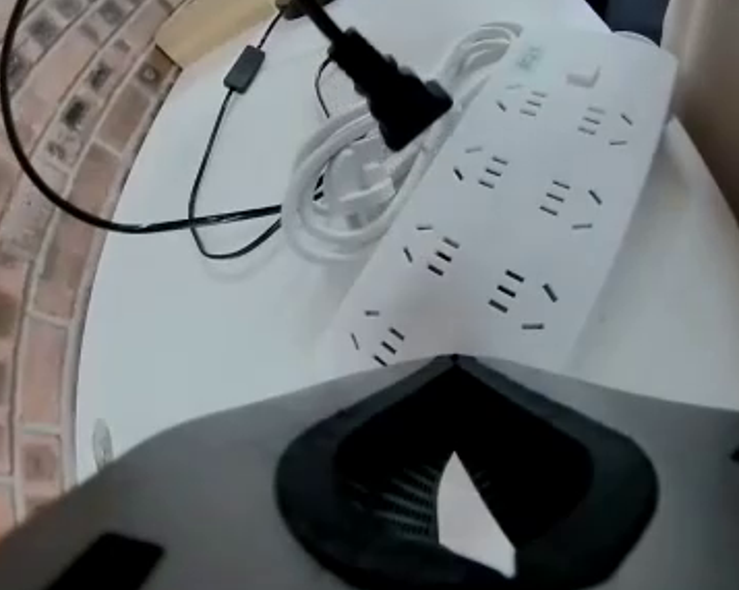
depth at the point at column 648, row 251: 105 millimetres
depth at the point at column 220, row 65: 383 millimetres
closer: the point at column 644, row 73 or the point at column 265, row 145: The point at column 644, row 73
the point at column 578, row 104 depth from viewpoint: 98 millimetres
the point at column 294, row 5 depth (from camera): 307 millimetres
